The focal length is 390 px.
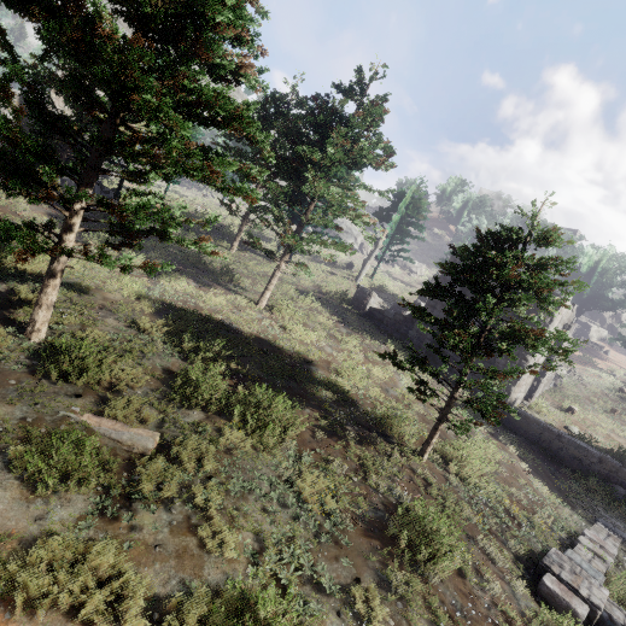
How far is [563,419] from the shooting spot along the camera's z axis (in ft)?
75.6

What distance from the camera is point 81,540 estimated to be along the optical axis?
5.08 metres

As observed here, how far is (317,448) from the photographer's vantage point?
32.9ft

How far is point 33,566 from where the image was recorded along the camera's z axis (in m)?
4.67

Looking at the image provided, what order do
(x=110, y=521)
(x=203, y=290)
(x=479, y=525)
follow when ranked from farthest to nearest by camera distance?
(x=203, y=290) → (x=479, y=525) → (x=110, y=521)

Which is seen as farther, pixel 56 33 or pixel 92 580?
pixel 56 33

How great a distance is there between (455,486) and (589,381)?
92.4 ft

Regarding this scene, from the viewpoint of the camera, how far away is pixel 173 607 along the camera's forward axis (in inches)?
199

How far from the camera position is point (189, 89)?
726cm

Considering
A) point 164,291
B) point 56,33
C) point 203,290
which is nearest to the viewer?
point 56,33

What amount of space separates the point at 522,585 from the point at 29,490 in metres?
9.62

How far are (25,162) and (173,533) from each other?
9.21 metres

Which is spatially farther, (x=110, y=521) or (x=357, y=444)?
(x=357, y=444)

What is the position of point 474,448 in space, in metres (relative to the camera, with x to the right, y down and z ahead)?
(5.72, 4.79, 13.66)

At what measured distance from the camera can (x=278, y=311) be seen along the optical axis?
62.2 ft

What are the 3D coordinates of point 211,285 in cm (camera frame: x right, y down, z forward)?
(-490, -133, 1865)

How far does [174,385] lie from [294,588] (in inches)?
204

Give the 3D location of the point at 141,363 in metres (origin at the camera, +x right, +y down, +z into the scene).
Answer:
(-4.34, 1.29, 9.78)

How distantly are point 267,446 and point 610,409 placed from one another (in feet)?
94.5

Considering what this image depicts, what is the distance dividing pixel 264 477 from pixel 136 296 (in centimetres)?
863

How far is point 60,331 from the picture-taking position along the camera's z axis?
32.2ft

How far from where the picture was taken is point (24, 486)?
5614 millimetres

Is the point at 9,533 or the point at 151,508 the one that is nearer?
the point at 9,533
